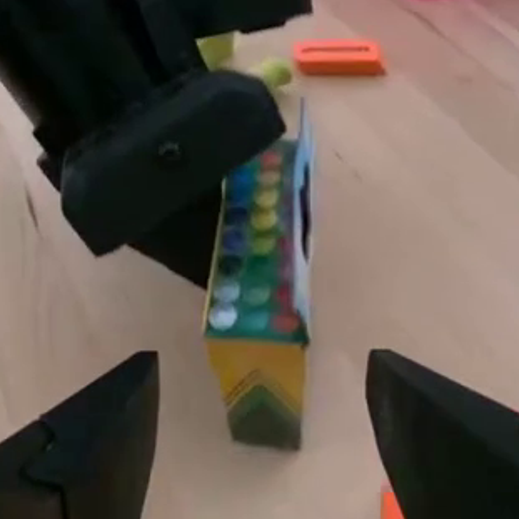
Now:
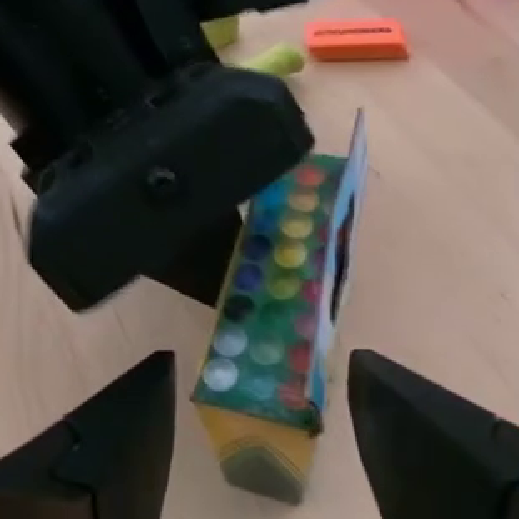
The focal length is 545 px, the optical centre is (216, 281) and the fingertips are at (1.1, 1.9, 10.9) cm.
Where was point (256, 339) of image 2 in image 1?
[246, 286]
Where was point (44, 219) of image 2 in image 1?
[77, 179]
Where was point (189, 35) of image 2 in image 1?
[187, 50]
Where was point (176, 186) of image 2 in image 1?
[179, 155]
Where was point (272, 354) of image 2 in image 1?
[262, 295]
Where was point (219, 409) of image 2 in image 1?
[224, 341]
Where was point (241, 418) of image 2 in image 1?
[242, 345]
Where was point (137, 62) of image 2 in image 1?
[144, 71]
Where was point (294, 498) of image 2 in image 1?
[293, 444]
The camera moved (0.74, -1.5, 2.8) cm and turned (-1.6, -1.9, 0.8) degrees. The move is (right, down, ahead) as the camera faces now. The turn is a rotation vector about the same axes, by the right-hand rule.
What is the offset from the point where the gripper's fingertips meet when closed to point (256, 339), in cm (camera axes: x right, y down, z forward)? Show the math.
In image 1: (246, 286)
Lens distortion: small
With the camera's turn undone = (246, 286) rotated by (1.6, 1.9, -0.8) degrees = (264, 270)
Shift in y = 270 - 339 = -69 px
Pixels from centre = 270 - 281 = -11 px
Depth = (focal length * move down - pixels from centre * move ahead) / shift = (545 * (-1.5) - (-11) * 2.8) / (-69) = (-817.5 - (-30.8)) / (-69) = -786.7 / (-69) = 11.4 cm
Right of the camera = (x - centre x) * depth / focal length = (256 - 216) * 11.4 / 545 = 0.8 cm
Down from the camera = (y - centre y) * depth / focal length = (339 - 281) * 11.4 / 545 = 1.2 cm
Offset = (right, down, depth) - fingertips = (0.8, 1.2, 11.4) - (1.1, 1.9, 10.9) = (-0.3, -0.7, 0.5) cm
Would the fingertips close on that exact spot? maybe
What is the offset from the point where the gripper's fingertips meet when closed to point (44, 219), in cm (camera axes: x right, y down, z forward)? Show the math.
In image 1: (77, 179)
Lens distortion: small
With the camera's turn undone = (77, 179) rotated by (1.6, 1.9, -0.8) degrees = (94, 166)
Shift in y = 166 - 219 = -53 px
Pixels from centre = 166 - 281 = -115 px
Depth = (focal length * move down - pixels from centre * move ahead) / shift = (545 * (-1.5) - (-115) * 2.8) / (-53) = (-817.5 - (-322)) / (-53) = -495.5 / (-53) = 9.3 cm
Right of the camera = (x - centre x) * depth / focal length = (44 - 216) * 9.3 / 545 = -2.9 cm
Down from the camera = (y - centre y) * depth / focal length = (219 - 281) * 9.3 / 545 = -1.1 cm
Offset = (right, down, depth) - fingertips = (-2.9, -1.1, 9.3) - (1.1, 1.9, 10.9) = (-4.0, -3.0, -1.6) cm
Would the fingertips close on that exact spot? no
